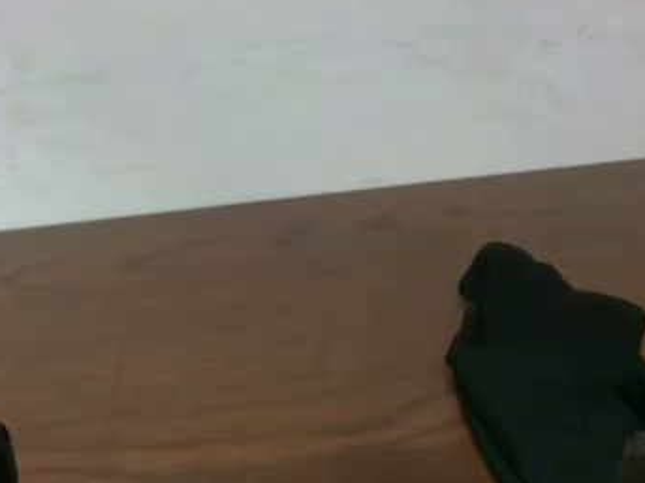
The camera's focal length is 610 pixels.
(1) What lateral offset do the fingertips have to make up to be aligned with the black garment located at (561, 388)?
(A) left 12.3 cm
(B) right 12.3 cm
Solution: (B)
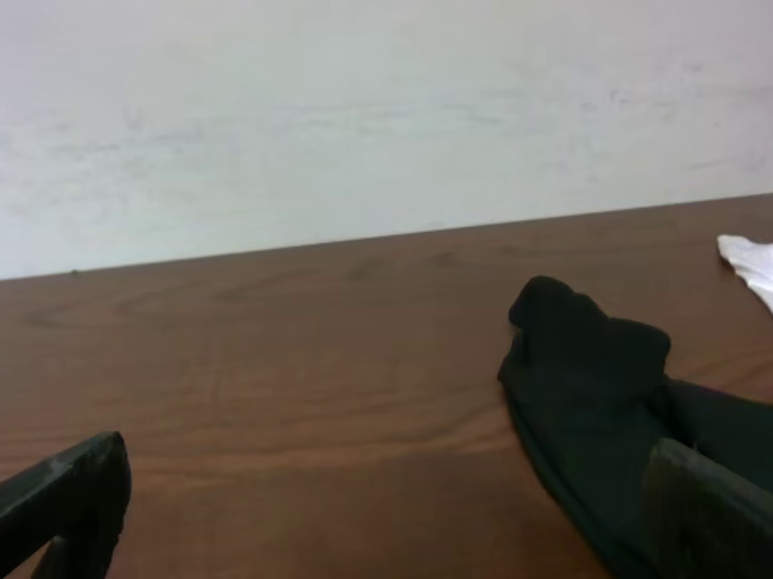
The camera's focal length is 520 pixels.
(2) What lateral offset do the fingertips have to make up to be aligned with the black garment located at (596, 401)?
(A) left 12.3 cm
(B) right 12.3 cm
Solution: (B)
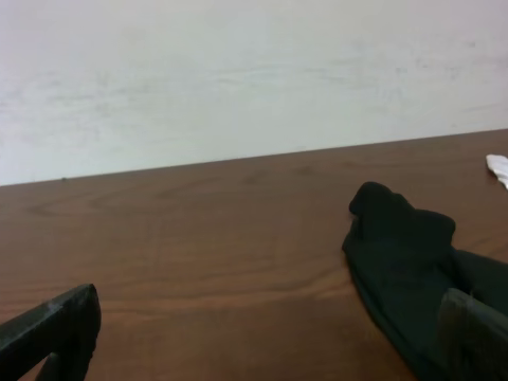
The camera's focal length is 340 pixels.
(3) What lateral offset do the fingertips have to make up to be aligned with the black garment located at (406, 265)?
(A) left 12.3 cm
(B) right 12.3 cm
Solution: (B)
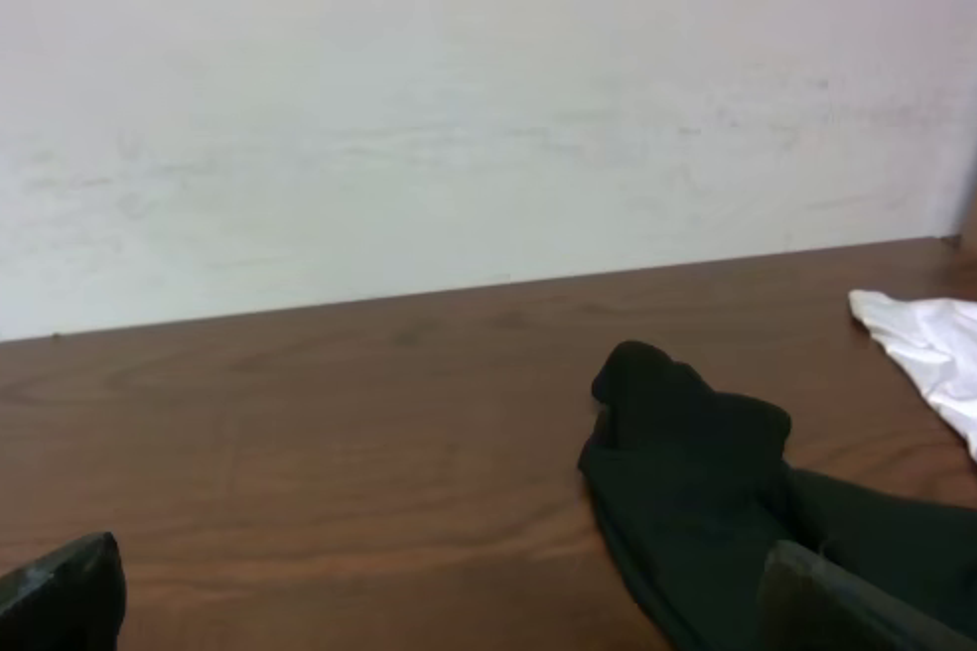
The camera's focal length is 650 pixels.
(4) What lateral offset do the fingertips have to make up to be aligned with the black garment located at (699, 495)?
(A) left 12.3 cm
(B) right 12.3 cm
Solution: (B)
